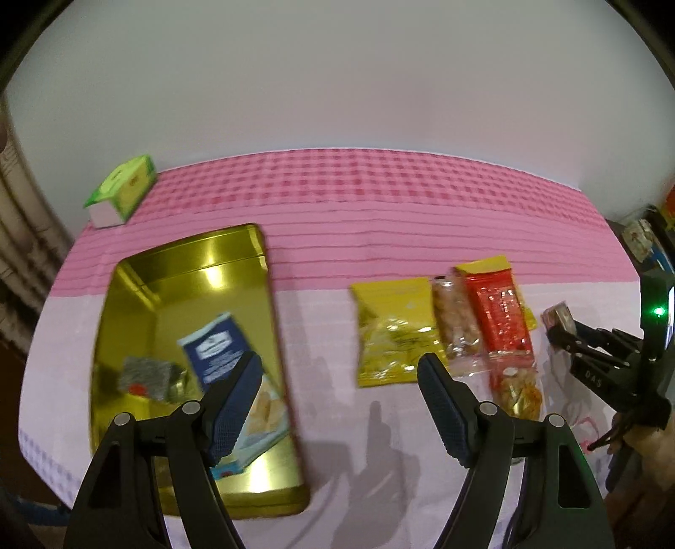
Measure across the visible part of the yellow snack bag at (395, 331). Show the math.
True span: about 6.4 cm
Edges: (359, 335), (436, 328)
Span in pixels = sqrt((436 - 359)^2 + (335 - 328)^2) = 77 px
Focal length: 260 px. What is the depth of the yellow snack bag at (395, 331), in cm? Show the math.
Depth = focal length * true span / span in pixels = 260 * 6.4 / 77 = 21.6 cm
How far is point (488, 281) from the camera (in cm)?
21.5
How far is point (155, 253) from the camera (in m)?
0.217
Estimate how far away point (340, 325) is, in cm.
22.7
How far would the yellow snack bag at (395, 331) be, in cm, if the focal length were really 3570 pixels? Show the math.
Depth = focal length * true span / span in pixels = 3570 * 6.4 / 77 = 296.7 cm
